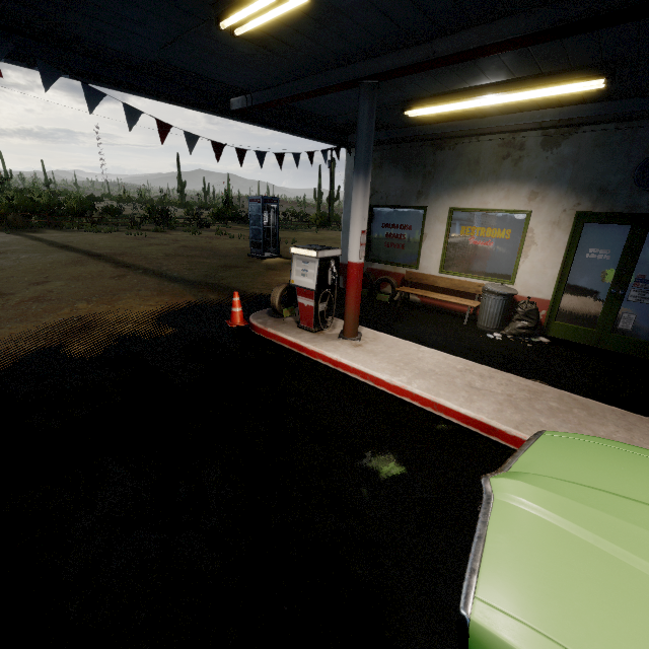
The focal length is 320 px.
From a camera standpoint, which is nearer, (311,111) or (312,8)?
(312,8)

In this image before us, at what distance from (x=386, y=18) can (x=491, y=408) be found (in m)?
4.49

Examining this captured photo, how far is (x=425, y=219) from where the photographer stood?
8.20m

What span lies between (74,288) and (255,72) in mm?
7502

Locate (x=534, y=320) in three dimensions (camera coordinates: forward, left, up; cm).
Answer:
(675, -438, 7)

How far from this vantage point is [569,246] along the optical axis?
6.44m

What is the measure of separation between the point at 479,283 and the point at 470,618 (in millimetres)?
7206

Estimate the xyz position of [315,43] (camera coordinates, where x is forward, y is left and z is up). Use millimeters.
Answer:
(3980, 106, 3452)

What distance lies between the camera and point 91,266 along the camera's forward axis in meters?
11.3

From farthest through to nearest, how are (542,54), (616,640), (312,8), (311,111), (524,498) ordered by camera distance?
(311,111)
(542,54)
(312,8)
(524,498)
(616,640)

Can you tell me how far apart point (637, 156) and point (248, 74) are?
661 centimetres

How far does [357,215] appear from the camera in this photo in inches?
203

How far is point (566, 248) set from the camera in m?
6.46

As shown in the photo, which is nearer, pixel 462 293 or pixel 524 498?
pixel 524 498

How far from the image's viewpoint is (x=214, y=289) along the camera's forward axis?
948 centimetres

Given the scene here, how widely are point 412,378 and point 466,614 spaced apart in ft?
10.7

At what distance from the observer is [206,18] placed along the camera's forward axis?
356cm

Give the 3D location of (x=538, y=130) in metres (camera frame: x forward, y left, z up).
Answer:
(6.33, -4.18, 3.79)

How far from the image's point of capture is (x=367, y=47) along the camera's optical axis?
4.02 meters

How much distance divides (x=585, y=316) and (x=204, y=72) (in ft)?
27.0

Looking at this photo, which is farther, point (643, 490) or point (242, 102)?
point (242, 102)

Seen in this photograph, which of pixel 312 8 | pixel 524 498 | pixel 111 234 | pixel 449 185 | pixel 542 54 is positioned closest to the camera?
pixel 524 498

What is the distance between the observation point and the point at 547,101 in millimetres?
5656
